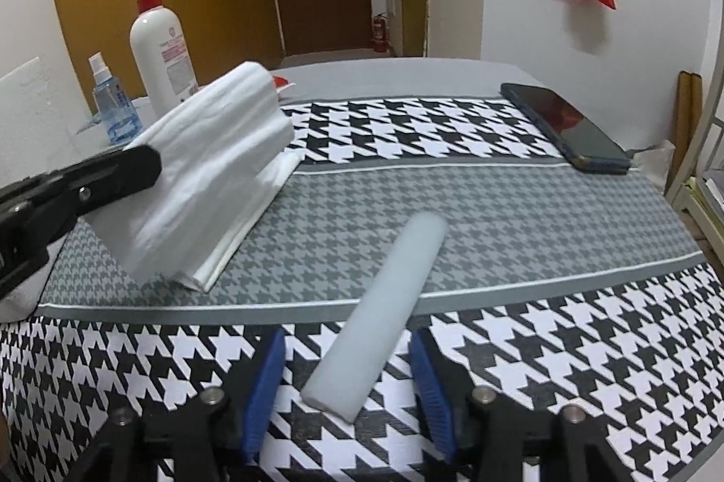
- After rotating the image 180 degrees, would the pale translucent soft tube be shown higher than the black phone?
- yes
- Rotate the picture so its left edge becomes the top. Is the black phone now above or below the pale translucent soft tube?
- below
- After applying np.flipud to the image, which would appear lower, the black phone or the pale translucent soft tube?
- the black phone
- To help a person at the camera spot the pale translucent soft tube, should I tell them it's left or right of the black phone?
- left
